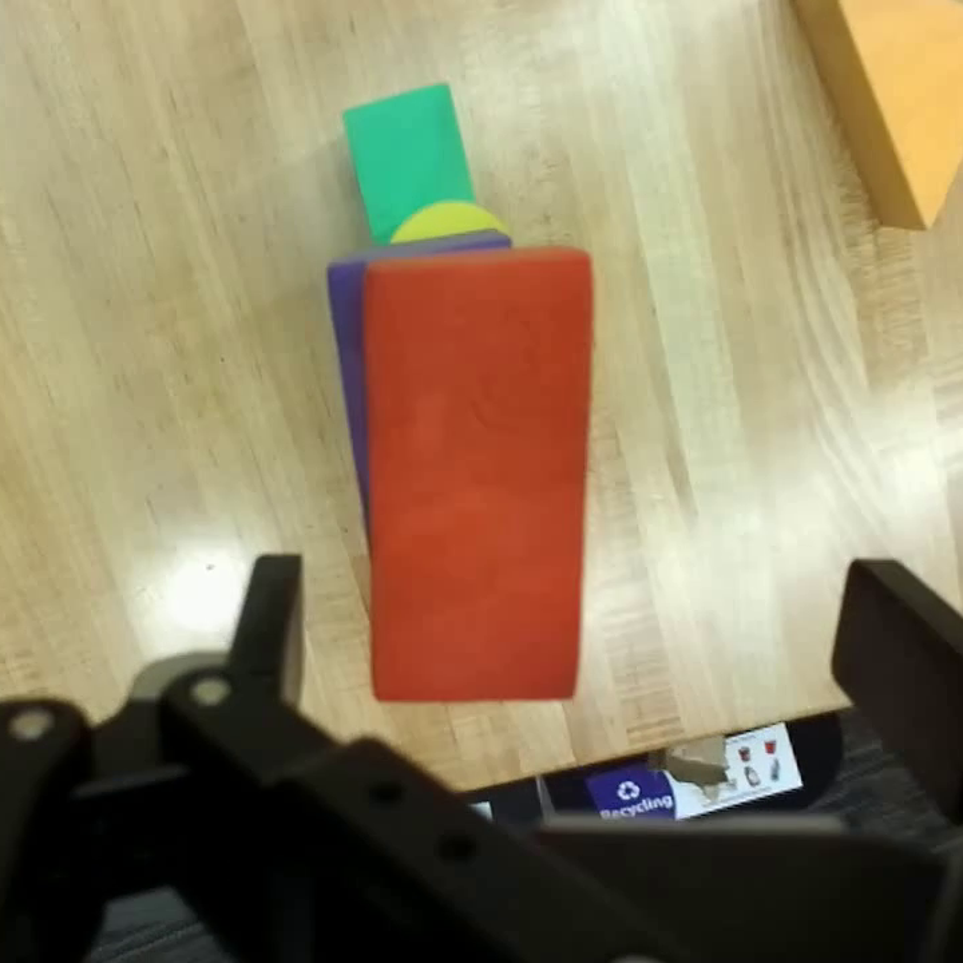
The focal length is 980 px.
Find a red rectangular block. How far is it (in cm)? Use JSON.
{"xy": [476, 318], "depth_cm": 15.1}
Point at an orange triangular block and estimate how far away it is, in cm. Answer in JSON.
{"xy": [910, 55], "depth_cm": 34.6}
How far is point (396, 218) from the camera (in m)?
0.33
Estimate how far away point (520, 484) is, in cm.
15.8
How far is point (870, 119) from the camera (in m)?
0.36
